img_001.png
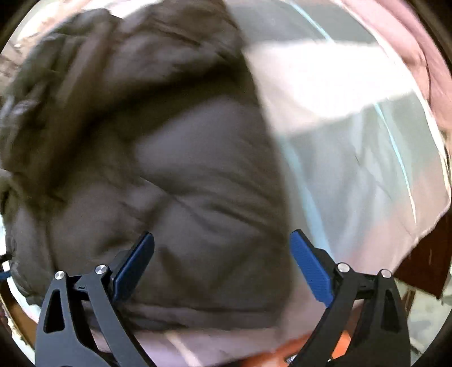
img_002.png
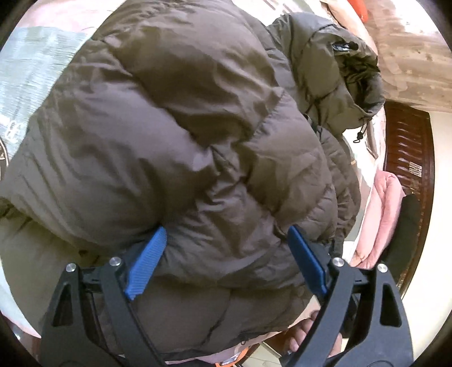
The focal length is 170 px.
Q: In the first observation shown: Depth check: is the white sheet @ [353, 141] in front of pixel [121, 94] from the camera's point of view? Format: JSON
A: {"answer": false}
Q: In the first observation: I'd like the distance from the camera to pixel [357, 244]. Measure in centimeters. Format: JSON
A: {"answer_cm": 16.9}
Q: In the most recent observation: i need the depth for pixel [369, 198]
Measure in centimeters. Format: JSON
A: {"answer_cm": 68.0}
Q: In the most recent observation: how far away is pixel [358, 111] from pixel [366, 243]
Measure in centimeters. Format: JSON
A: {"answer_cm": 74.7}
